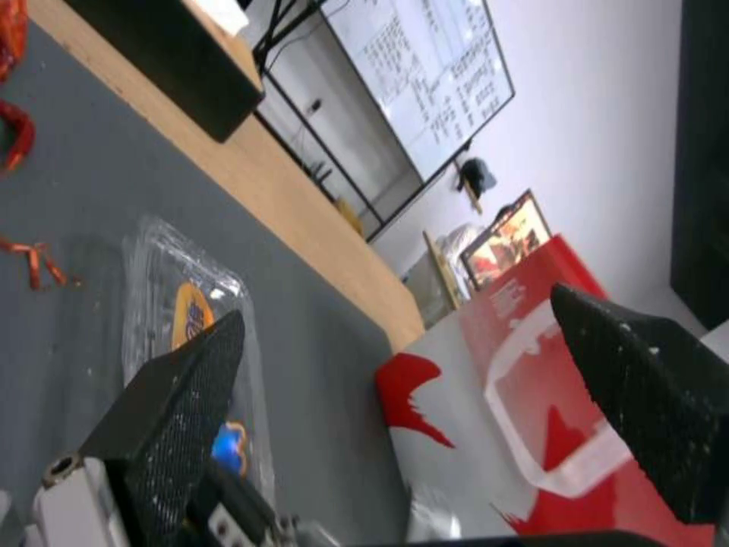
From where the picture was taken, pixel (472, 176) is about 3.40 m away.
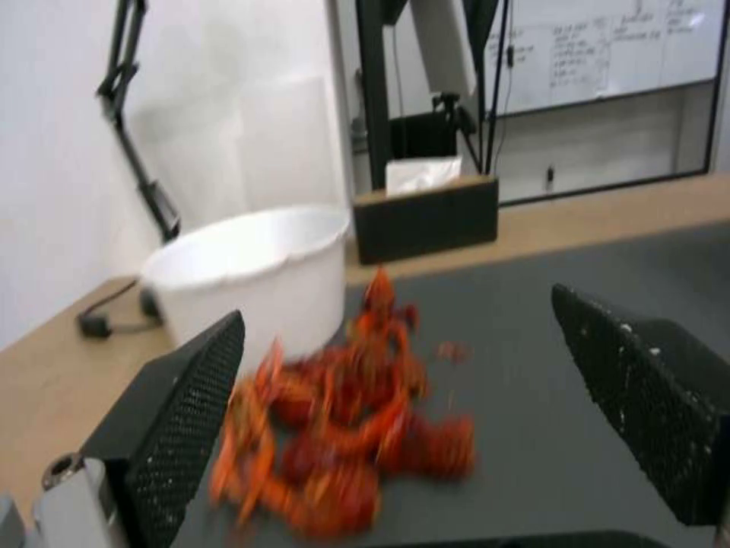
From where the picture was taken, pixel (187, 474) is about 0.09 m away.
